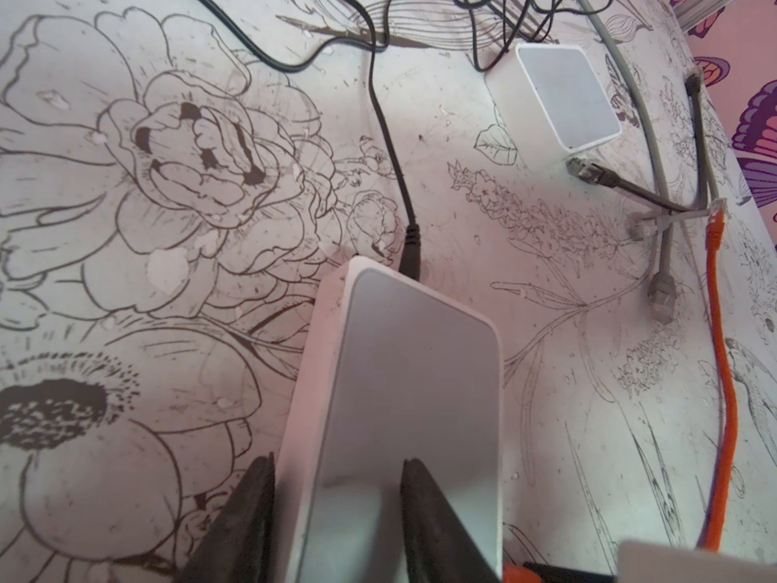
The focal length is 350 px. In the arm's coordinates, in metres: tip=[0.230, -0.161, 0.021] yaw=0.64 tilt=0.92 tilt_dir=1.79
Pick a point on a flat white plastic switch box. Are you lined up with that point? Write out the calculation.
Flat white plastic switch box: at (397, 397)
Spot straight below the gripper: (334, 483)
Offset right in the picture ≈ 0.015 m
Offset up in the picture ≈ 0.020 m
Picture right, in the arm's axes = (cos(yaw), sin(yaw)) = (cos(0.64), sin(0.64)) = (0.802, 0.597)
Picture up, in the arm's axes = (-sin(yaw), cos(yaw)) = (-0.597, 0.802)
Move = offset right × picture right + offset up × picture up = 0.015 × (0.802, 0.597) + 0.020 × (-0.597, 0.802) = (0.000, 0.025) m
Goal = tip + move = (0.230, -0.161) + (0.000, 0.025) = (0.230, -0.136) m
Distance to move = √(0.000² + 0.025²) = 0.025 m
Lined up (within 0.02 m)? 0.025 ≥ 0.02, so no
